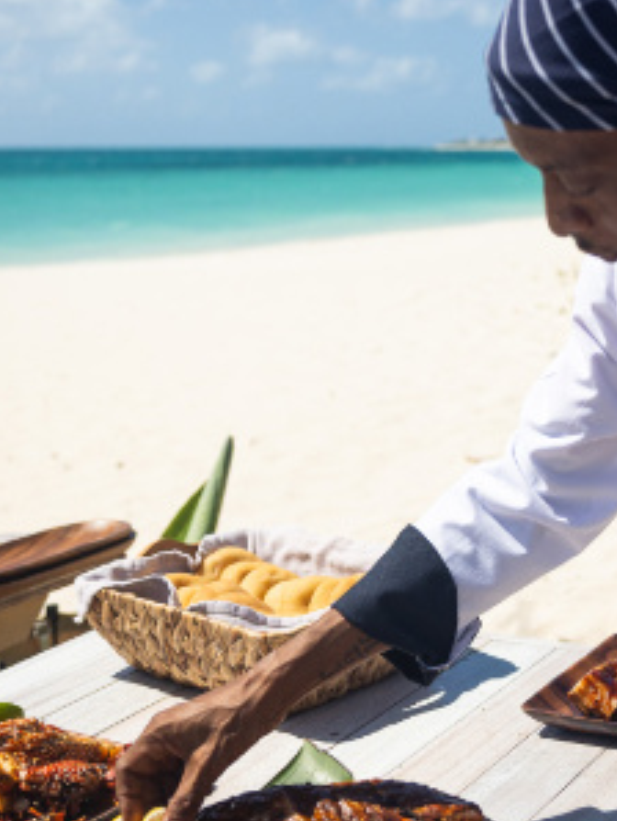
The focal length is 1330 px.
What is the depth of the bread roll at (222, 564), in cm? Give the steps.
Edge pixels: (197, 573), (255, 553)
Physical span ≈ 11.7 cm
Span in pixels = √((255 − 197)² + (573 − 553)²) = 61 px
Depth = focal length × physical span ÷ span in pixels = 1330 × 11.7 ÷ 61 = 255.1 cm
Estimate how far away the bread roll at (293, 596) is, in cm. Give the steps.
Edge pixels: (265, 605), (322, 579)
Physical span ≈ 11.0 cm
Span in pixels = √((322 − 265)² + (605 − 579)²) = 63 px
Depth = focal length × physical span ÷ span in pixels = 1330 × 11.0 ÷ 63 = 232.2 cm
